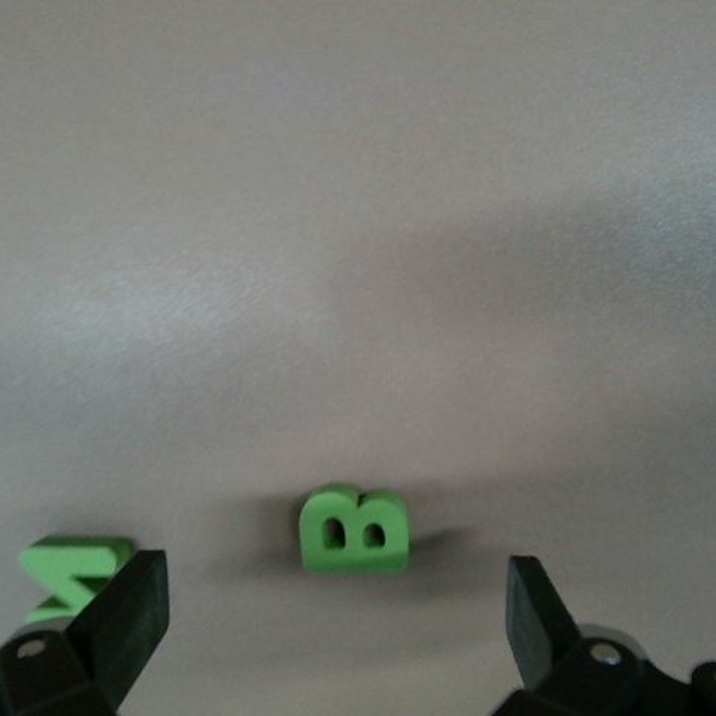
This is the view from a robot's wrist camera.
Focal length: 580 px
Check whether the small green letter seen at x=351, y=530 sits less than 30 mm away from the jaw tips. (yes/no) yes
